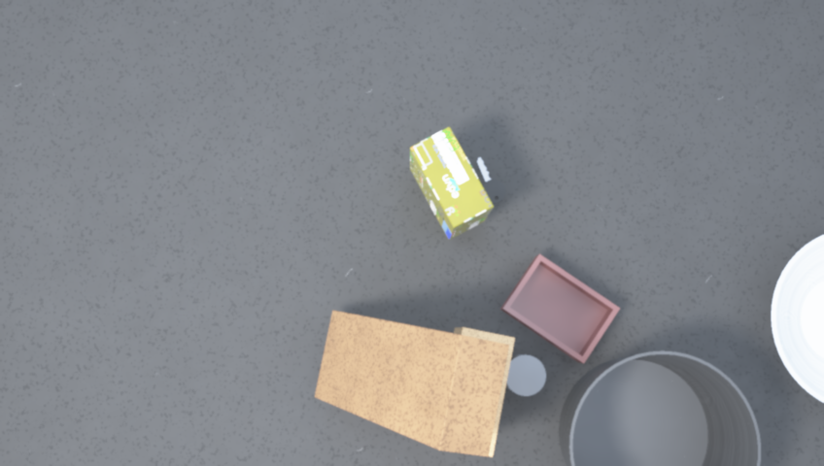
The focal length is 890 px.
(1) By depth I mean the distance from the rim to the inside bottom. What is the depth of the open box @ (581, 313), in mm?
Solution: 24
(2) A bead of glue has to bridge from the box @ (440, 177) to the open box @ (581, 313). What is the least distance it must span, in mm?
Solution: 61
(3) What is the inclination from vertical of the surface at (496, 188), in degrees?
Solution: 90
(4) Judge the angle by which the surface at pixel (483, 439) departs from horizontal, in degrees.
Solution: 29
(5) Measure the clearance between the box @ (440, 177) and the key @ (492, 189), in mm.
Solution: 10
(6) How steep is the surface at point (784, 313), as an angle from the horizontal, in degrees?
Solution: 44
